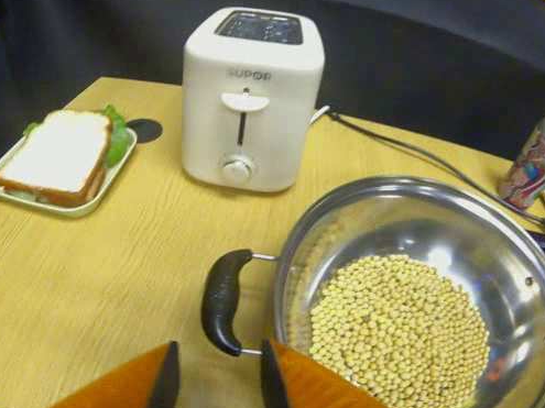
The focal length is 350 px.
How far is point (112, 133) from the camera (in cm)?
36.6
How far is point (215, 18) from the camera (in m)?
0.358
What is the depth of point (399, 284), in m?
0.291
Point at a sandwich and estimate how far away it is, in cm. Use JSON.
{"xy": [75, 143], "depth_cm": 33.7}
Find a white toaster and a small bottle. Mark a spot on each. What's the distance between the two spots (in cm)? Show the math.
White toaster: at (251, 77), depth: about 26.6 cm
Small bottle: at (521, 179), depth: about 36.4 cm
Gap across the image: about 39.0 cm
Depth gap = 36.4 - 26.6 = 9.8 cm
Distance = sqrt(gap across the image^2 + depth gap^2) = sqrt(39.0^2 + 9.8^2) = 40.2 cm
